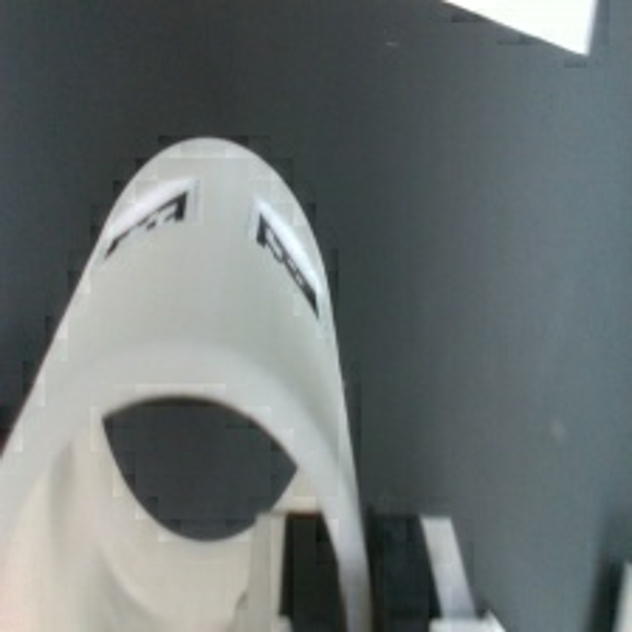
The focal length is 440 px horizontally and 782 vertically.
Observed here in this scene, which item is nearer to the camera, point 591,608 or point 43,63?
point 43,63

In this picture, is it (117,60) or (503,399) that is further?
(503,399)

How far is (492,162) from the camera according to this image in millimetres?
232

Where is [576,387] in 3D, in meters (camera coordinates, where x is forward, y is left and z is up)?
(0.245, -0.141, -0.024)

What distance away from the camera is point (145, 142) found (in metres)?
0.219

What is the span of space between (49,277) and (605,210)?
0.941 ft

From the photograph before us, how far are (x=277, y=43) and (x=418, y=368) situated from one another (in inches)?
4.67

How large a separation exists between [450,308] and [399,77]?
2.86 inches

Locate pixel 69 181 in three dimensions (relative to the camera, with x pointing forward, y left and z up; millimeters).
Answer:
(218, 122, 35)

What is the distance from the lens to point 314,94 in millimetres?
222

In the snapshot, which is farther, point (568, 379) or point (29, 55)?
point (568, 379)

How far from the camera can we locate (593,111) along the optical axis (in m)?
0.233

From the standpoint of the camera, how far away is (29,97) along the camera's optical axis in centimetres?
21.3

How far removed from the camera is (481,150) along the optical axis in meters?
0.231

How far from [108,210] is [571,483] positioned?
0.851 ft

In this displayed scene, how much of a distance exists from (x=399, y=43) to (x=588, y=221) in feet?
0.377

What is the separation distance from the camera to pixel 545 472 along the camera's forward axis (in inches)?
9.77

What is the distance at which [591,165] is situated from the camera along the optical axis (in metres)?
0.235

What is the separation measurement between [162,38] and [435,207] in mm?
144

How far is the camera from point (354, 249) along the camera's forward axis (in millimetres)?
231

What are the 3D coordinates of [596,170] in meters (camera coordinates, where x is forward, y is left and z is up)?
(0.236, -0.146, 0.042)
